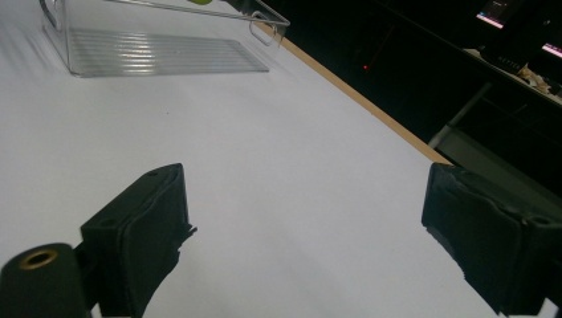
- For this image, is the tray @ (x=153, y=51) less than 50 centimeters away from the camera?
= yes
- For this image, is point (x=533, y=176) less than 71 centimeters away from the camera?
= no
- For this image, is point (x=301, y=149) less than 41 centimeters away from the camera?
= yes
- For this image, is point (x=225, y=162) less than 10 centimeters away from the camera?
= no
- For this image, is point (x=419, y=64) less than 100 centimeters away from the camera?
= no
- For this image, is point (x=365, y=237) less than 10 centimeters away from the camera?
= no
